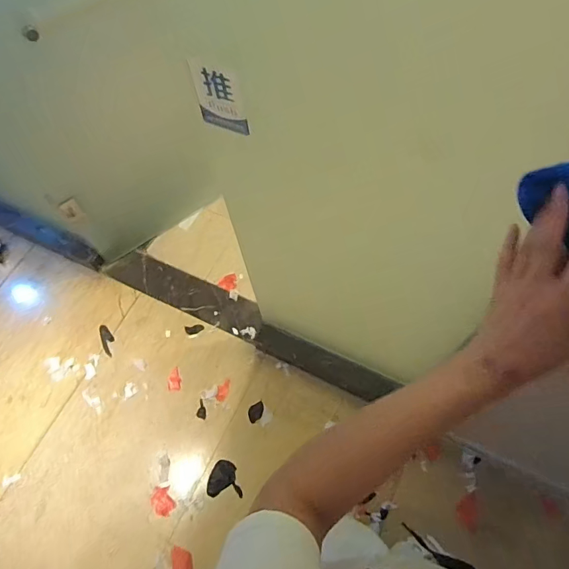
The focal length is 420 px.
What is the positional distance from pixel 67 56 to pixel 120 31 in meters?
0.195

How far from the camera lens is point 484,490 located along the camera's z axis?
1.241m

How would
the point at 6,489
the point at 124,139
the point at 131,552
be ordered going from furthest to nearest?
the point at 124,139 → the point at 6,489 → the point at 131,552

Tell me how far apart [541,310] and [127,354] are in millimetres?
1423

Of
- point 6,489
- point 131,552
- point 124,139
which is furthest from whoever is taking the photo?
point 124,139

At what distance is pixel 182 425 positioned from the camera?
138.1 cm

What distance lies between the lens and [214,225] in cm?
172.4

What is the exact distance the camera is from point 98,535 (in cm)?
121.9

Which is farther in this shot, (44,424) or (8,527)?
(44,424)

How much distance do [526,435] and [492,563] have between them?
37.3cm

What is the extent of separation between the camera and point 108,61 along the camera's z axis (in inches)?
56.03

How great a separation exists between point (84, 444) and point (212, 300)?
0.642 m

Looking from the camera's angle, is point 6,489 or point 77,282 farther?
point 77,282

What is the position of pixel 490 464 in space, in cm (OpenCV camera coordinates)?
(61.3, 53.7, 125.1)

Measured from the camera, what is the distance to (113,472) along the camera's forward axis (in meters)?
1.320

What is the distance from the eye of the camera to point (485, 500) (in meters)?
1.236

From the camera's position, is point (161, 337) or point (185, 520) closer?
point (185, 520)

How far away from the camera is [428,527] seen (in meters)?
1.256

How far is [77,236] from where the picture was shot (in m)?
1.524

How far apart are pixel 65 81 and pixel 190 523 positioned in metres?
1.438

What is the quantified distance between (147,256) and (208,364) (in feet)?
1.763

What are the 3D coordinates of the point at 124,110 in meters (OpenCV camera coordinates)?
(-0.578, -0.627, 1.498)

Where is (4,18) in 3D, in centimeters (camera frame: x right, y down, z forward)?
(-78.8, -74.8, 116.6)
